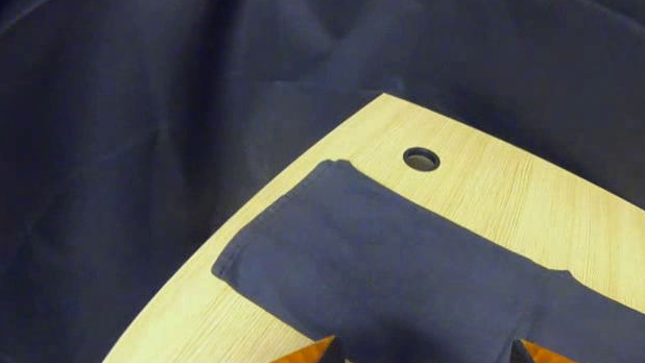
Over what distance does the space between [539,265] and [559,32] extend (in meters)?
0.406

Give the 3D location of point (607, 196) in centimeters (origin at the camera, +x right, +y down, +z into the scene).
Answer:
(48.4, 1.9, 41.9)

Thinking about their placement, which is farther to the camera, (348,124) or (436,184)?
(348,124)

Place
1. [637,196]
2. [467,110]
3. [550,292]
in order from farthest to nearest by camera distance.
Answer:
1. [467,110]
2. [637,196]
3. [550,292]

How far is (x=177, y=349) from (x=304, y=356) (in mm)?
213

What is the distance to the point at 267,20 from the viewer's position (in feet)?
2.135

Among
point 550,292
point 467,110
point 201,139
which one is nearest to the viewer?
point 550,292

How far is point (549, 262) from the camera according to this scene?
1.069ft

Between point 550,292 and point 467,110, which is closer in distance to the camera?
point 550,292

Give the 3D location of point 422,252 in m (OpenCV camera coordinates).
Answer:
(0.107, 0.089, 0.344)

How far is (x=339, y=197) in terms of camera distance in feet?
1.341

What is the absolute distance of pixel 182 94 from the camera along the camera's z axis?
2.057 feet

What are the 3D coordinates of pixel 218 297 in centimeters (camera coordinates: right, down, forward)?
(-11.2, 12.5, 30.8)

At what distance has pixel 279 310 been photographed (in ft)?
0.969

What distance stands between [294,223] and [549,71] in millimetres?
472

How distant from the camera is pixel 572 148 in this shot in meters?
0.462

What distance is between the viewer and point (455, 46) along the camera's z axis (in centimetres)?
55.0

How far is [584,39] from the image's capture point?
1.127ft

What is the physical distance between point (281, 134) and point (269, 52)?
0.234 metres

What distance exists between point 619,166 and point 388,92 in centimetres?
51.3

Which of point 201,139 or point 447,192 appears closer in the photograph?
point 447,192

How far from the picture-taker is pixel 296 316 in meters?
0.291

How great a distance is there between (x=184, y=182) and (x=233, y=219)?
0.444 metres
